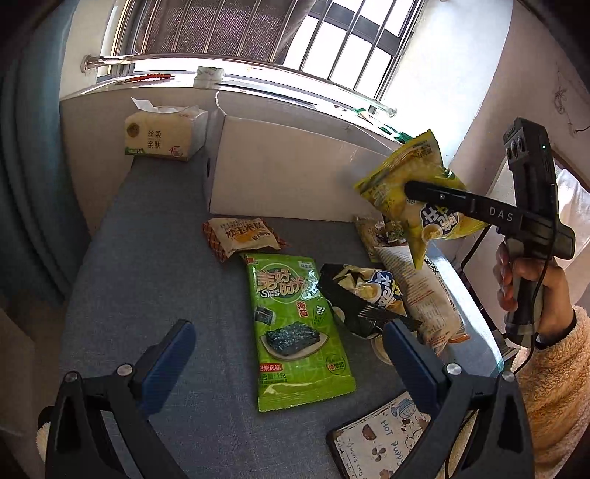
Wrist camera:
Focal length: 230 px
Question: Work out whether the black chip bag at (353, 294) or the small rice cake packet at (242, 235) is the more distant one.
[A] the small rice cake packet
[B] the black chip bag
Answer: [A] the small rice cake packet

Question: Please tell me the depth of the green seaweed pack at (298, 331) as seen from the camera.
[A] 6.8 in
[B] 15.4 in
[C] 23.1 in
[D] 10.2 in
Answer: [A] 6.8 in

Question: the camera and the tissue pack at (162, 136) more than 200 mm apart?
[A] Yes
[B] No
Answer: [A] Yes

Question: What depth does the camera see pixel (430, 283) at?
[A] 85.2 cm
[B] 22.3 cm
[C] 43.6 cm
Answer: [B] 22.3 cm

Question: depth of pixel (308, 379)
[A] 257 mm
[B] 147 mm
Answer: [B] 147 mm

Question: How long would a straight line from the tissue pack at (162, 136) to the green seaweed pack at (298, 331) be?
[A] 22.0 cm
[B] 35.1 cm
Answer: [B] 35.1 cm

